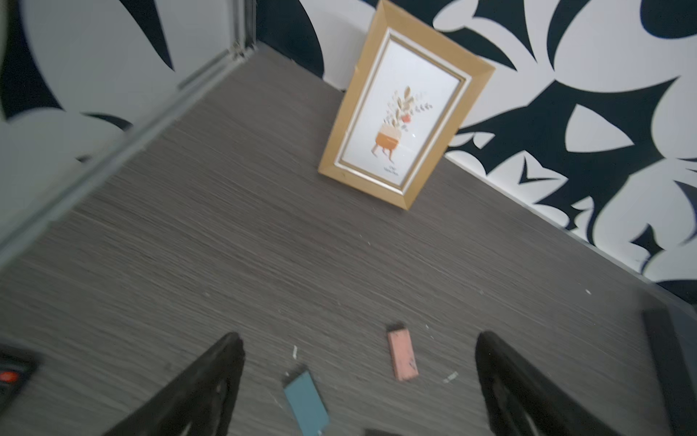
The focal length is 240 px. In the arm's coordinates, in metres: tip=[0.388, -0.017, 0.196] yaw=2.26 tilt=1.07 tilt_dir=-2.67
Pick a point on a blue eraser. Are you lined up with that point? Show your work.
Blue eraser: pixel (301, 391)
Where the gripper would land, going straight down: (286, 362)
Error right in the image: about 0.016 m
Error up in the image: about -0.022 m
Image right, in the arm's axes = (cos(yaw), sin(yaw)) = (cos(2.26), sin(2.26)) = (-0.636, 0.772)
Image up, in the arm's axes = (-sin(yaw), cos(yaw)) = (-0.772, -0.636)
Move = error right * image right + error up * image up = 0.016 * (-0.636, 0.772) + (-0.022) * (-0.772, -0.636) = (0.007, 0.026) m
Goal = tip + move = (0.388, -0.017) + (0.007, 0.026) = (0.395, 0.009) m
Distance to move = sqrt(0.007^2 + 0.026^2) = 0.027 m
Lined up (within 0.02 m)? 0.027 >= 0.02, so no
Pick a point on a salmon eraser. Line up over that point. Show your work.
Salmon eraser: pixel (398, 336)
Where the gripper would land, going straight down: (286, 362)
Error right in the image: about 0.123 m
Error up in the image: about 0.025 m
Image right, in the arm's axes = (cos(yaw), sin(yaw)) = (cos(2.26), sin(2.26)) = (-0.636, 0.772)
Image up, in the arm's axes = (-sin(yaw), cos(yaw)) = (-0.772, -0.636)
Move = error right * image right + error up * image up = 0.123 * (-0.636, 0.772) + 0.025 * (-0.772, -0.636) = (-0.098, 0.079) m
Goal = tip + move = (0.388, -0.017) + (-0.098, 0.079) = (0.290, 0.062) m
Distance to move = sqrt((-0.098)^2 + 0.079^2) = 0.126 m
Lined up to begin with (within 0.02 m)? 0.126 >= 0.02, so no
